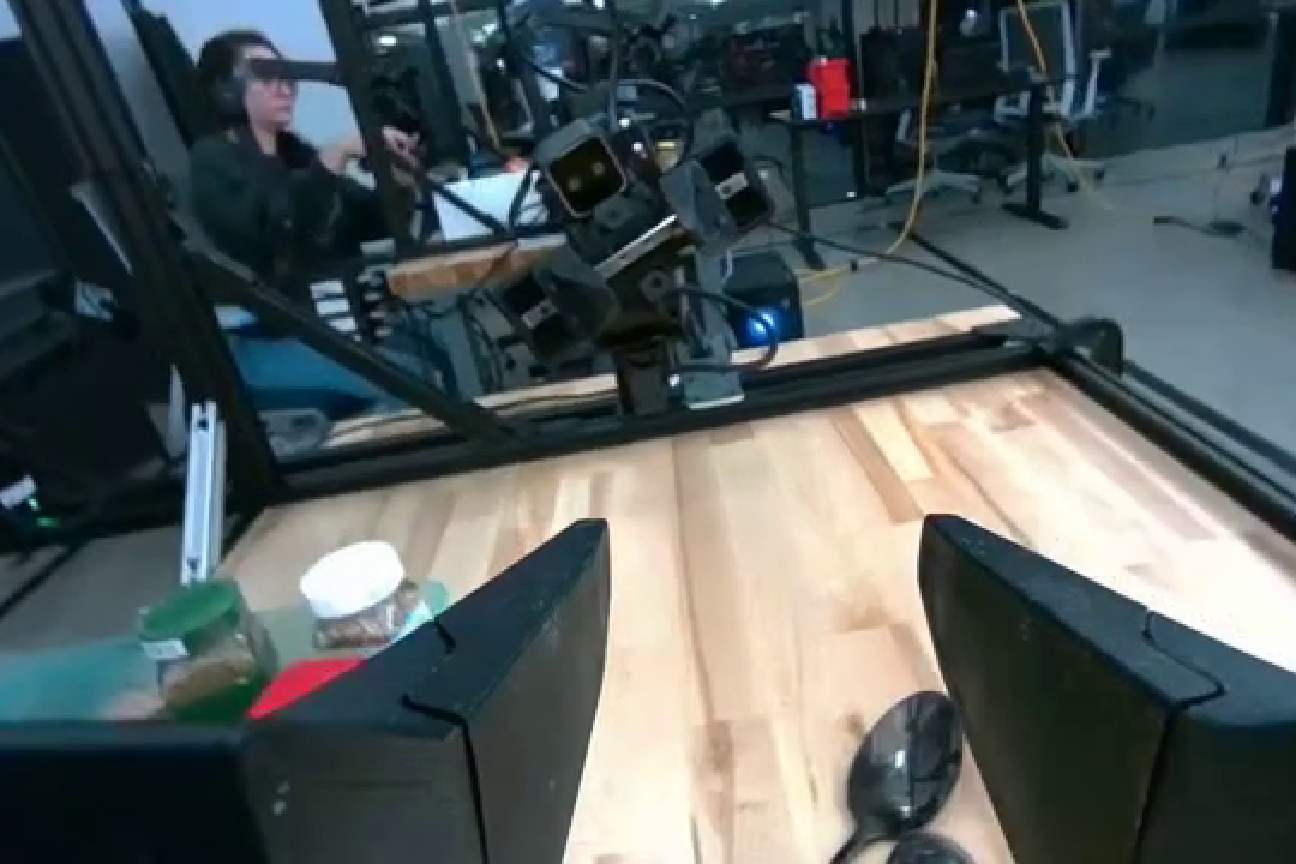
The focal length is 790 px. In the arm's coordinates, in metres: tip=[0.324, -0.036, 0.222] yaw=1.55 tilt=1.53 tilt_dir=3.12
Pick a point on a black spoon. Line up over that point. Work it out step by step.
Black spoon: pixel (908, 764)
Spot straight below the gripper: below the image
Error right in the image ≈ 0.039 m
Error up in the image ≈ 0.165 m
Image right, in the arm's axes = (cos(yaw), sin(yaw)) = (cos(1.55), sin(1.55)) = (0.021, 1.000)
Image up, in the arm's axes = (-sin(yaw), cos(yaw)) = (-1.000, 0.021)
Move = error right × image right + error up × image up = 0.039 × (0.021, 1.000) + 0.165 × (-1.000, 0.021) = (-0.164, 0.042) m
New position = tip + move = (0.324, -0.036) + (-0.164, 0.042) = (0.160, 0.006) m
Length of the move = √((-0.164)² + 0.042²) = 0.169 m
Lined up to begin with (within 0.02 m)? 0.169 ≥ 0.02, so no
